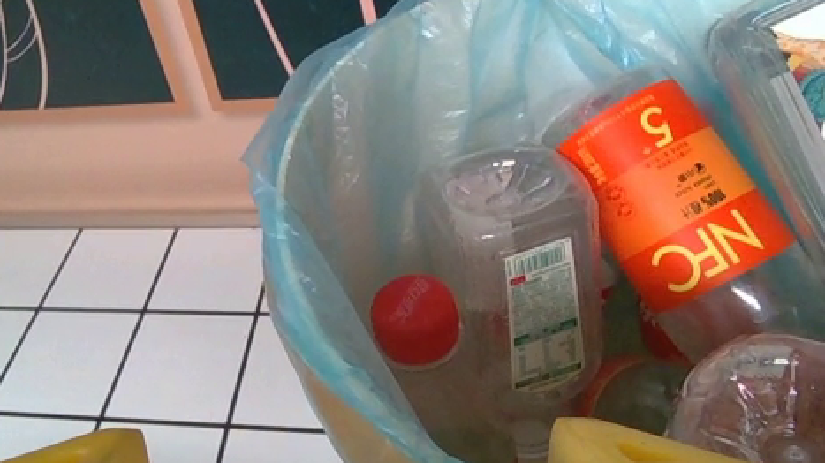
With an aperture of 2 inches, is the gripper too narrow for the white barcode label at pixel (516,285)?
no

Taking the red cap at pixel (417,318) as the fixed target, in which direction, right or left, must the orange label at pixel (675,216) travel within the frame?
left

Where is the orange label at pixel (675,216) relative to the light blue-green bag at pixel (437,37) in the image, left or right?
right

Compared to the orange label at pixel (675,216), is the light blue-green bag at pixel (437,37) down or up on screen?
up

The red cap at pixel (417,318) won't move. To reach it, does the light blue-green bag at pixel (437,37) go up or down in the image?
down

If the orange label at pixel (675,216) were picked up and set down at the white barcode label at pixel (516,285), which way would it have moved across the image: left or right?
left

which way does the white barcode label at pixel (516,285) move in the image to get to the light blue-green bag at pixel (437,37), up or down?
up

